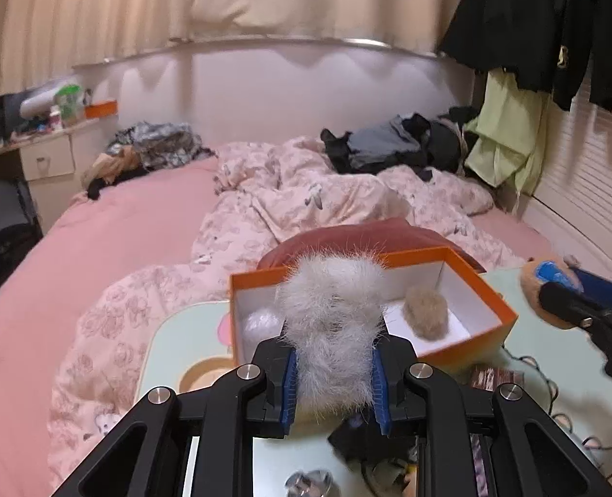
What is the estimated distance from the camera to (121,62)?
1060mm

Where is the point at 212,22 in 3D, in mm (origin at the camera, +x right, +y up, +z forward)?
(-450, 995, 1007)

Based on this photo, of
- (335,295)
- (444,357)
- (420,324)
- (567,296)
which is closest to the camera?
(335,295)

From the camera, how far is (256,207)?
73.7cm

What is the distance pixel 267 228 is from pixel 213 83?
3.083 ft

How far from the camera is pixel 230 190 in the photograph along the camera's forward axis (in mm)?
985

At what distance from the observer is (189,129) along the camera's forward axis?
1.223m

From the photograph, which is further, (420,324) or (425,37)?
(425,37)

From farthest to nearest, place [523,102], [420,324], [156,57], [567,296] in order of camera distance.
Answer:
1. [156,57]
2. [523,102]
3. [420,324]
4. [567,296]

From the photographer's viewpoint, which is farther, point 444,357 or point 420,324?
point 420,324

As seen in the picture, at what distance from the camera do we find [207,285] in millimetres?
441

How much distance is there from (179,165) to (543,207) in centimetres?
153.8

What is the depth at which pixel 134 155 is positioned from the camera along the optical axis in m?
1.124

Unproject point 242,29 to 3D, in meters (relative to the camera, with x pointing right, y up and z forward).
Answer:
(-0.307, 0.962, 1.041)

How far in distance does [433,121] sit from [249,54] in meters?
0.877

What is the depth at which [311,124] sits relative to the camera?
131.3cm

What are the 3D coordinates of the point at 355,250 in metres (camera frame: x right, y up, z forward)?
(0.065, -0.003, 0.386)

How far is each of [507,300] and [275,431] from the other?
37.4cm

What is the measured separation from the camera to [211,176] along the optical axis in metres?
1.131

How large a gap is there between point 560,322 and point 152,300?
16.47 inches

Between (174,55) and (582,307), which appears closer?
(582,307)

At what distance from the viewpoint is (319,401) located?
0.085 metres

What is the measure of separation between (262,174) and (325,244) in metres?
0.640
